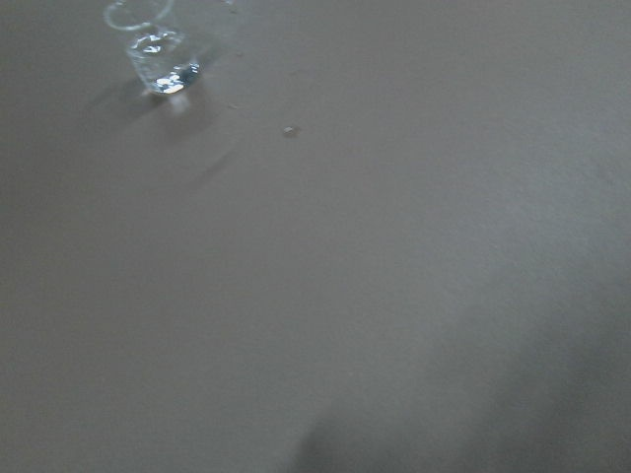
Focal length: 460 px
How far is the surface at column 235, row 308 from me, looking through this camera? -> About 0.263 m
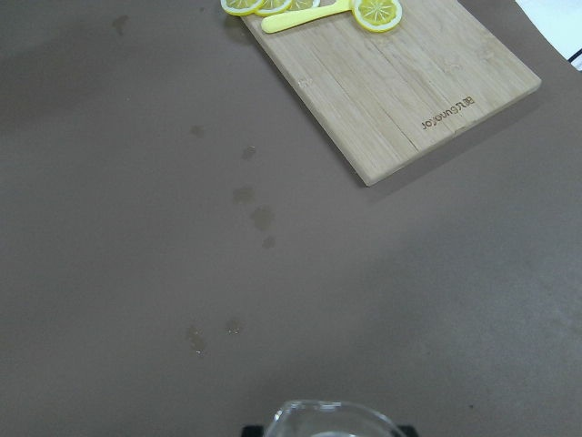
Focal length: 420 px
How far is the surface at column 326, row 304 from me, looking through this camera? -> About 0.406 m
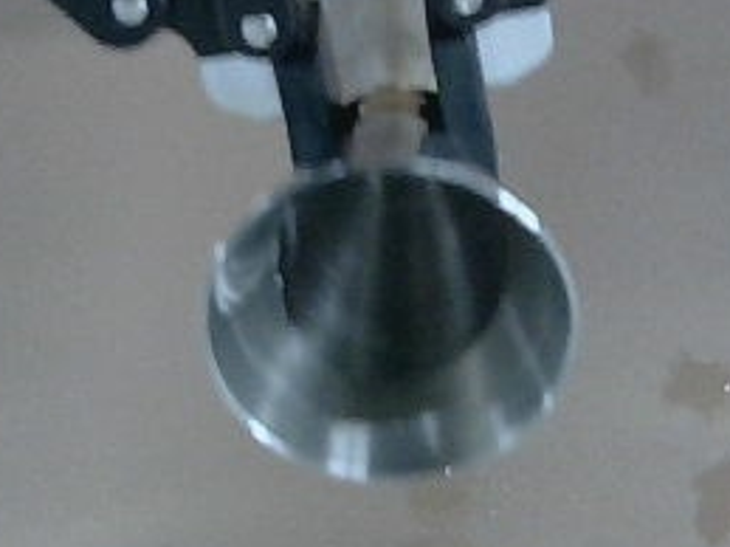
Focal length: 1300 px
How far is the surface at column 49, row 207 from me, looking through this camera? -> About 0.397 m
